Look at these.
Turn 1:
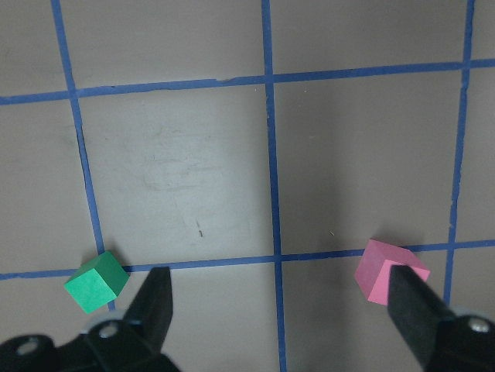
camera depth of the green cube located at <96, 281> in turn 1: 0.445 m.
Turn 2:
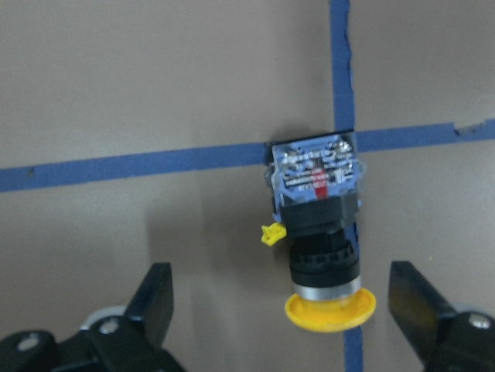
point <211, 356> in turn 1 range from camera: 0.538 m.
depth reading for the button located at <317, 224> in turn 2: 0.143 m.
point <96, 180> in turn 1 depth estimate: 0.464 m.
